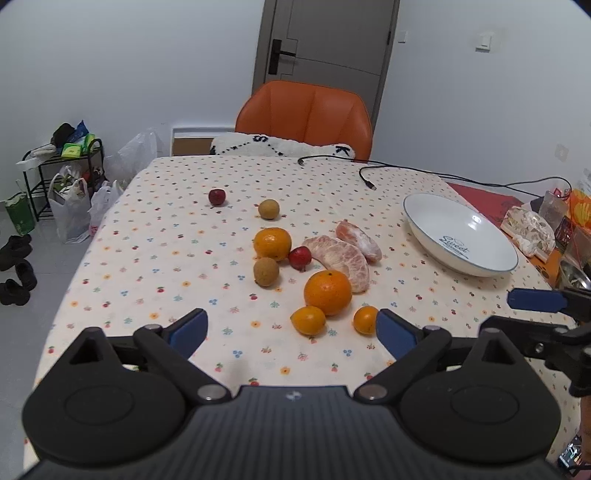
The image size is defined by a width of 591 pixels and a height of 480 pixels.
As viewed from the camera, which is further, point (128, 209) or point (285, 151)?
point (285, 151)

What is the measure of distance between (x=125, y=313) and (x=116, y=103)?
68.17 inches

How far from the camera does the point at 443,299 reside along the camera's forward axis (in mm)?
275

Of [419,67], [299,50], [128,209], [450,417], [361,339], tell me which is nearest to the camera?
[450,417]

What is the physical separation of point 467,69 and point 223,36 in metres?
1.334

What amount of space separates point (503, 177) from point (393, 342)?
1115mm

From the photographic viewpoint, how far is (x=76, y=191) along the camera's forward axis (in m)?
1.144

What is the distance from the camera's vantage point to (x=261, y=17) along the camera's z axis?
3.920 feet

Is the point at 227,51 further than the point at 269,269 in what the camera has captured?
Yes

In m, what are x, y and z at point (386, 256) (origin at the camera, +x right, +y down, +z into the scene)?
(0.115, 0.012, 0.328)

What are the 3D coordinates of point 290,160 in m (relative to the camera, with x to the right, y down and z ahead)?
(-0.007, -0.184, 0.566)

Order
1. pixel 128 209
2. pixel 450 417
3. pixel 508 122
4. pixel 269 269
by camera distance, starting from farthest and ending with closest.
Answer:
pixel 508 122 > pixel 128 209 > pixel 269 269 > pixel 450 417

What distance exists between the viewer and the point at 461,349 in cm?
8.0

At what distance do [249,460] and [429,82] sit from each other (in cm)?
164.7

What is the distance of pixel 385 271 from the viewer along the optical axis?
0.999ft

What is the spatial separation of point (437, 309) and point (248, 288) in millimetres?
199

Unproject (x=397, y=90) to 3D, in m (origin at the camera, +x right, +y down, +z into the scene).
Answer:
(0.659, -0.994, 1.457)

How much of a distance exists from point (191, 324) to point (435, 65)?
1622 mm

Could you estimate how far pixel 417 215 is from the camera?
1.311 ft

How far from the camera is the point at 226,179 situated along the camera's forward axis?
1.454ft

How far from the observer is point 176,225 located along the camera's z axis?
0.319 metres

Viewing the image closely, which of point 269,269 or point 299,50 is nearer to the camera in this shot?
point 269,269

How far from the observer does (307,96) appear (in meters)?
0.886
